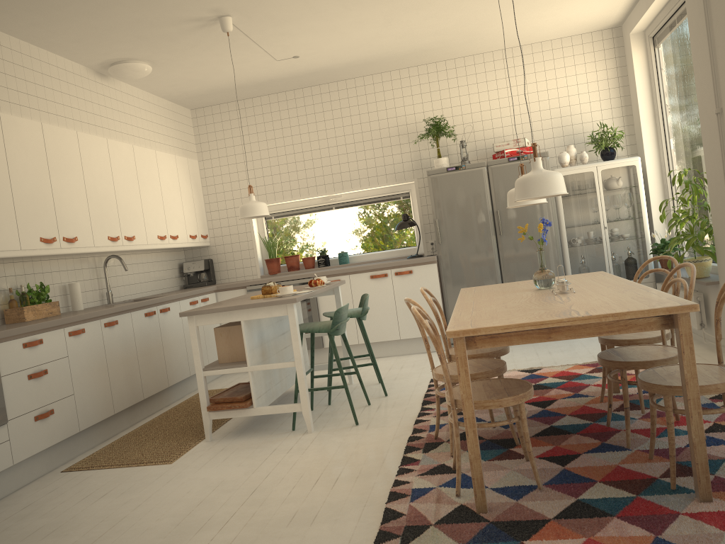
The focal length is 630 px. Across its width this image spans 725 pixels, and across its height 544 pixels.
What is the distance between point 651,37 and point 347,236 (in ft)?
11.6

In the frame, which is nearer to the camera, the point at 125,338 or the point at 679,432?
the point at 679,432

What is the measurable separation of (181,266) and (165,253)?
36 cm

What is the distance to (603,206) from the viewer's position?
19.1 feet

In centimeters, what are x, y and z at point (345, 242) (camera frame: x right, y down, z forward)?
(-18, -27, 695)

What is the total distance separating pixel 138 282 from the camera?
20.0 feet

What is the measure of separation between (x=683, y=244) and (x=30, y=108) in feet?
18.0

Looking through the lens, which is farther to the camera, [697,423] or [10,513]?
[10,513]

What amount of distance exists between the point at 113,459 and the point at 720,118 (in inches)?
174

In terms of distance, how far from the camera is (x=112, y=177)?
531 cm

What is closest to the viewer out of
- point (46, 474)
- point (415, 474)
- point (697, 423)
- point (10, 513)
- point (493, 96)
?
point (697, 423)

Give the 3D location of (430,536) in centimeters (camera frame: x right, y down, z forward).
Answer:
(26, 101, 235)

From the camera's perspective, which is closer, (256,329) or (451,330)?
(451,330)

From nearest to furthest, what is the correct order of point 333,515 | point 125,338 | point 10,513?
point 333,515 < point 10,513 < point 125,338

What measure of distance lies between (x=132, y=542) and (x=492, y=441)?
180 cm

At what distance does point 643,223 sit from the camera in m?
5.77

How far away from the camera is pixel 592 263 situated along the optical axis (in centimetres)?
587

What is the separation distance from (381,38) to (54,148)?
2.81m

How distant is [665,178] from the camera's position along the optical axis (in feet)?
19.2

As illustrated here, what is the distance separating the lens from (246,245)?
6.98 metres

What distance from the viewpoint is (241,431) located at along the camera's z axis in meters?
4.23

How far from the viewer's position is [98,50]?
4.84 m

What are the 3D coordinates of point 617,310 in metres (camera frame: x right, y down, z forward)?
(0.94, 0.16, 2.31)
